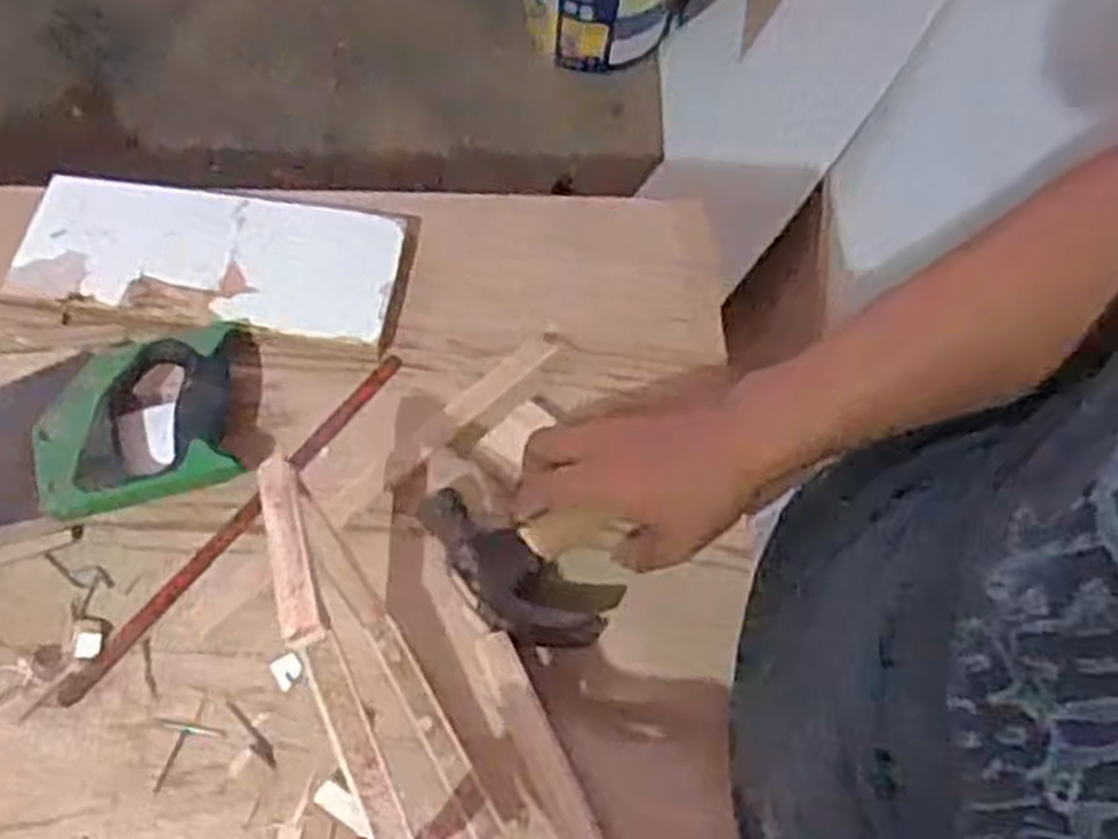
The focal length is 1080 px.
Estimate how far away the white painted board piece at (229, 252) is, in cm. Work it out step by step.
Edge pixels: (25, 231), (396, 284)
Actual span ≈ 28.3 cm
Span in pixels = √((396 − 25)² + (284 − 231)²) = 375 px
Distance = focal length × actual span / span in pixels = 1080 × 28.3 / 375 = 81.5 cm
